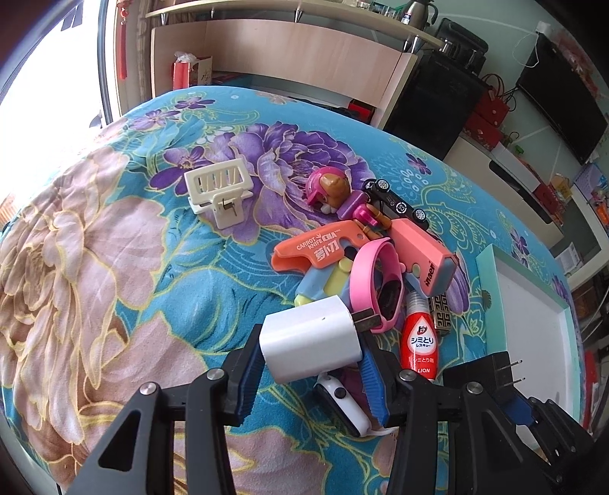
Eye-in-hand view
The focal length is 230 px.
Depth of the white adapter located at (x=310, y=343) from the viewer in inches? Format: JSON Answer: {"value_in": 4.0}
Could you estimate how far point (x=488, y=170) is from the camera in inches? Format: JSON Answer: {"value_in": 38.3}
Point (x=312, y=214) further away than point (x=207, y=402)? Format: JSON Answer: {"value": true}
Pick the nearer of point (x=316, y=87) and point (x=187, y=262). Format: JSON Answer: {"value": "point (x=187, y=262)"}
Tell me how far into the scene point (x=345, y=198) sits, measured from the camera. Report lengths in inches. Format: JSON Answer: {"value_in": 7.2}
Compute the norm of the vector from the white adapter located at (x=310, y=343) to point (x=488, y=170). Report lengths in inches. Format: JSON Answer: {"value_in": 58.6}
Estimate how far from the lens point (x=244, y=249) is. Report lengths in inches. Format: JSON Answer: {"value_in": 6.4}
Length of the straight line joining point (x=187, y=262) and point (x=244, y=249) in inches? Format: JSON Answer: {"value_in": 1.7}
